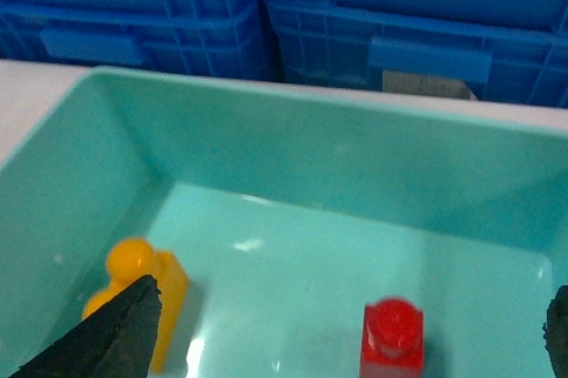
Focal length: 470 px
<question>Is the gripper on the left-hand side of the red block located at [392, 352]?
1: Yes
2: No</question>
<answer>1: Yes</answer>
<question>Does the distance between the blue box located at [335, 47] and the gripper's forward line exceed 0.02 meters?
1: No
2: Yes</question>
<answer>2: Yes</answer>
<question>In the image, going from the red block located at [392, 352] to the blue box located at [335, 47], is the direction up or down?
1: up
2: down</question>
<answer>1: up</answer>
<question>Is 0.72 meters of forward travel too little to carry the fingertips to the point where they line up with the blue box located at [335, 47]?
1: Yes
2: No</question>
<answer>2: No</answer>
<question>Relative to the blue box located at [335, 47], is the red block located at [392, 352] farther from or closer to the camera?
1: farther
2: closer</question>
<answer>2: closer</answer>
